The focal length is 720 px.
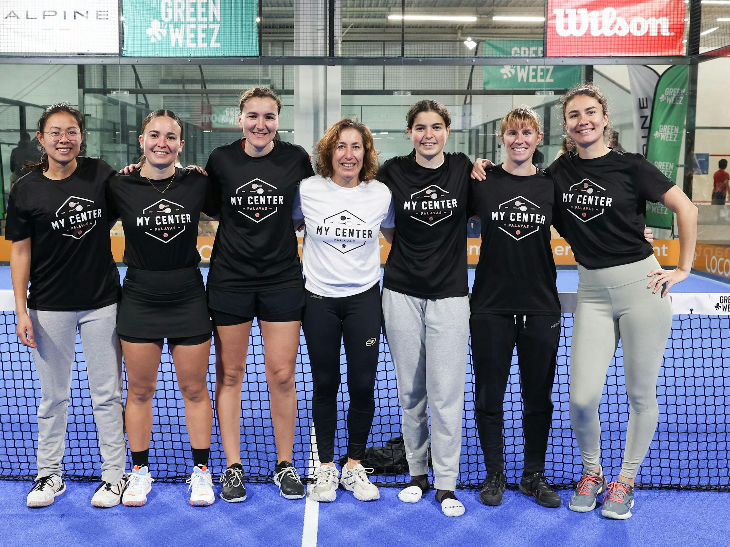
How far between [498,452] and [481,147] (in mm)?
9129

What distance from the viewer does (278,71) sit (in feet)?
36.5

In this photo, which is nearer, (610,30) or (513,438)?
(513,438)

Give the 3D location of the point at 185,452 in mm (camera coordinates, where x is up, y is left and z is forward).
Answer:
(-991, 989, 3981)

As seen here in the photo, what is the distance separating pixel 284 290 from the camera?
3.25 m

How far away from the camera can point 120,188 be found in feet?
10.6

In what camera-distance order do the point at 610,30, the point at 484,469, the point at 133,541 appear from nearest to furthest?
the point at 133,541 < the point at 484,469 < the point at 610,30

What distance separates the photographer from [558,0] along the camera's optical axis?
9.50 metres

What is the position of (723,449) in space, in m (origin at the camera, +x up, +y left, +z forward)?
(-1.00, -2.03, 4.06)

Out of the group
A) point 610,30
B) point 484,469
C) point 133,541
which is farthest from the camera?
point 610,30

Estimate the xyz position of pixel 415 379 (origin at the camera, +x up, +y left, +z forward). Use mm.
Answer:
(-494, -237, 3334)

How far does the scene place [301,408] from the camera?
4.78 meters

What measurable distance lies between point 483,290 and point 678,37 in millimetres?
8256

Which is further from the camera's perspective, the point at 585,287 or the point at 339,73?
the point at 339,73

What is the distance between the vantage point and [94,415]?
328 cm

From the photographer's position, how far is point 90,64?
986cm

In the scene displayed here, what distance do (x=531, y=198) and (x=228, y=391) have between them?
1657mm

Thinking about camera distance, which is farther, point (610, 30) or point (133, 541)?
point (610, 30)

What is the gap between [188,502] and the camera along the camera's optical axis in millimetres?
3379

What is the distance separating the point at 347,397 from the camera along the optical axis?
4912mm

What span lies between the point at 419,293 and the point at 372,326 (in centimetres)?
27

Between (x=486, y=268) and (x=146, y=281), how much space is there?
4.99ft

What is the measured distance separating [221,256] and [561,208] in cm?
156
